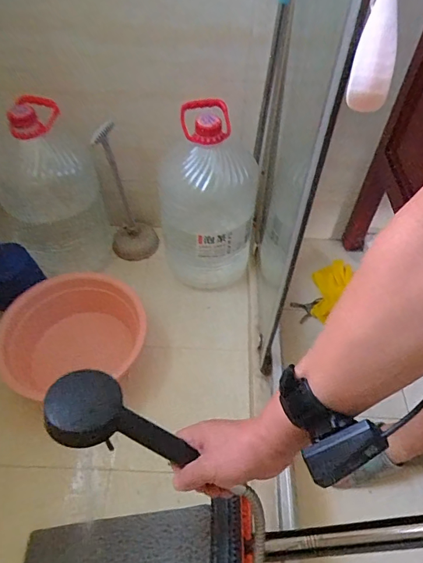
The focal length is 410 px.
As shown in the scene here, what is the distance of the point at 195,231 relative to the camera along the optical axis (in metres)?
1.069

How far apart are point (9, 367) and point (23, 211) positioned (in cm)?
37.7

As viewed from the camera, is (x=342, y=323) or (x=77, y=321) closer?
(x=342, y=323)

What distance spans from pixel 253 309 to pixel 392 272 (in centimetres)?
75.7

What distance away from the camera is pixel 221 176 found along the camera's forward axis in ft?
3.111

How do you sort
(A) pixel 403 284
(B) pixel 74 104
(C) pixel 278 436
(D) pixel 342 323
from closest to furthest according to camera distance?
(A) pixel 403 284 → (D) pixel 342 323 → (C) pixel 278 436 → (B) pixel 74 104

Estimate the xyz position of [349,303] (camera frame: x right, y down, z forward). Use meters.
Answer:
(0.115, 0.019, 0.343)

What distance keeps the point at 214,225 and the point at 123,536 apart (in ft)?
2.344

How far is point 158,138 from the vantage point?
1.083 m

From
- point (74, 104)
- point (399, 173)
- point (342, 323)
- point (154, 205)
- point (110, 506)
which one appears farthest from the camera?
point (154, 205)

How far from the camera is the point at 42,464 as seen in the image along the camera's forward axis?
0.892 m

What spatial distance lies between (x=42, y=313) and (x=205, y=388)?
445 mm

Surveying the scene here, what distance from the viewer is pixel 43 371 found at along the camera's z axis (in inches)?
37.44

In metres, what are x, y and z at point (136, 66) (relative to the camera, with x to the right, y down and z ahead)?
(-0.178, -0.507, 0.965)

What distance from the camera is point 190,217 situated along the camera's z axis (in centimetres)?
104.3

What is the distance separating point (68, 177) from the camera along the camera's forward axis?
3.333 feet

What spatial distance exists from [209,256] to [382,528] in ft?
2.240

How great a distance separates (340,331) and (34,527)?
0.792 metres

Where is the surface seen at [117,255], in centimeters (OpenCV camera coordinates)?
(-28.3, -8.0, 123.8)

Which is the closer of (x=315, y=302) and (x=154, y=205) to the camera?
(x=315, y=302)

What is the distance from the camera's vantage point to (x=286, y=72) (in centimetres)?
90.2

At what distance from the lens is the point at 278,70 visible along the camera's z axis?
2.916 ft

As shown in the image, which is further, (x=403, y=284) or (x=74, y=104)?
(x=74, y=104)
